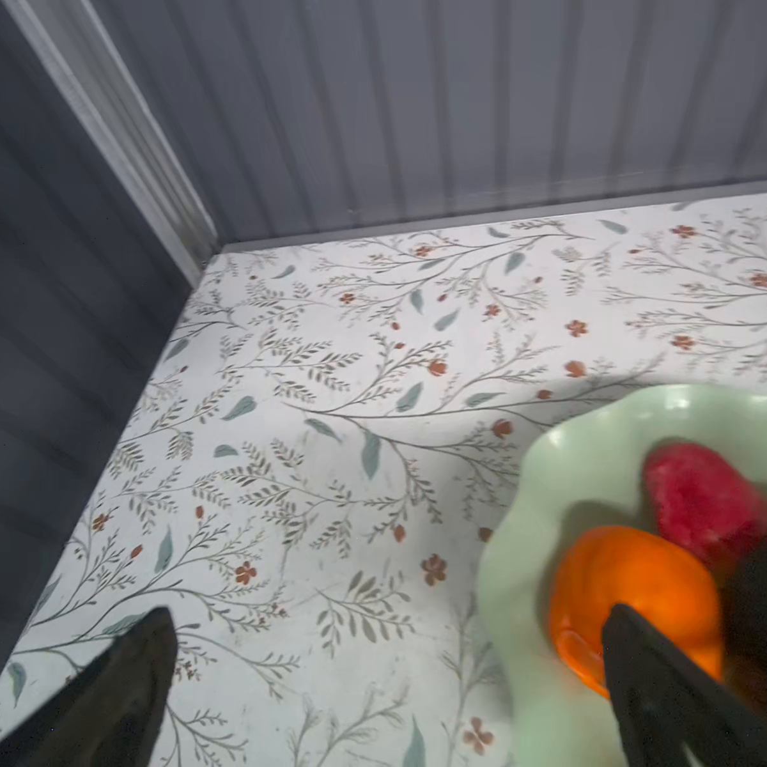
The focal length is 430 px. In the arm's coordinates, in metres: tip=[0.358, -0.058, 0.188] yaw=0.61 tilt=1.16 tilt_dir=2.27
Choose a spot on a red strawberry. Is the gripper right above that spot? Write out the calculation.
Red strawberry: at (713, 512)
Where the gripper would land: (452, 706)
Gap right in the image: about 0.137 m
Gap up in the image: about 0.064 m
Image right, in the arm's axes = (cos(yaw), sin(yaw)) = (cos(0.61), sin(0.61)) = (0.820, 0.573)
Image up, in the arm's axes = (-sin(yaw), cos(yaw)) = (-0.573, 0.820)
Move = gap right * image right + gap up * image up = 0.137 * (0.820, 0.573) + 0.064 * (-0.573, 0.820) = (0.076, 0.131) m
Goal = tip + move = (0.358, -0.058) + (0.076, 0.131) = (0.434, 0.073) m
Distance to move = sqrt(0.076^2 + 0.131^2) = 0.151 m
Lined up (within 0.02 m)? 0.151 >= 0.02, so no
